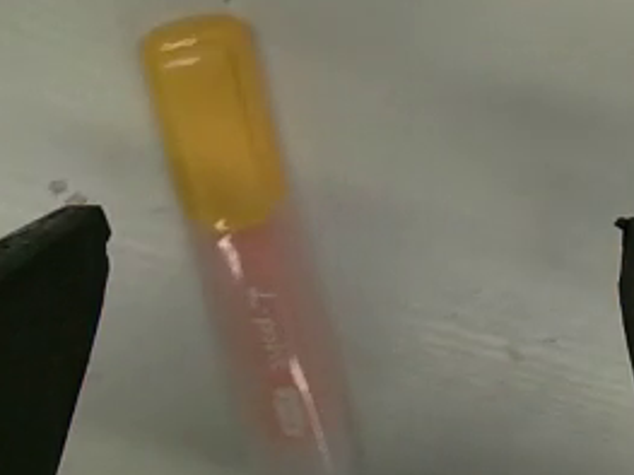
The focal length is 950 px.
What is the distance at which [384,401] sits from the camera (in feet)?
0.806

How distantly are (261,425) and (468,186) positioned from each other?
0.258 feet

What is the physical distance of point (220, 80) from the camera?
205 mm

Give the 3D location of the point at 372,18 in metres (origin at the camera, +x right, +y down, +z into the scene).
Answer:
(0.013, -0.051, 0.215)

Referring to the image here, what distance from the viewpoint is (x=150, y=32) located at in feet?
0.673

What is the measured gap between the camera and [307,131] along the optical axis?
0.729ft

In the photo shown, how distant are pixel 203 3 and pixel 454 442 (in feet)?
0.421

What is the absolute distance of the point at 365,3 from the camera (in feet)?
0.702

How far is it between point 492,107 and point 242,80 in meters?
0.061

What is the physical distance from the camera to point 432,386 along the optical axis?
0.246 metres

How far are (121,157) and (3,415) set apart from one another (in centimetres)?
10.8

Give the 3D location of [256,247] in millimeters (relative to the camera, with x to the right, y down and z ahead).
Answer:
(-13, 2, 220)

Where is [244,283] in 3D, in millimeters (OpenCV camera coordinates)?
(-16, 10, 223)

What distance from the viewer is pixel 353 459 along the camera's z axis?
0.820 feet

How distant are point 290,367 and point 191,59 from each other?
0.079m

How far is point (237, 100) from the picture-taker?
0.679 feet

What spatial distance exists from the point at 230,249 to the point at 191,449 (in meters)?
0.057

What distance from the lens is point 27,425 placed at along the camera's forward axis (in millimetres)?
127
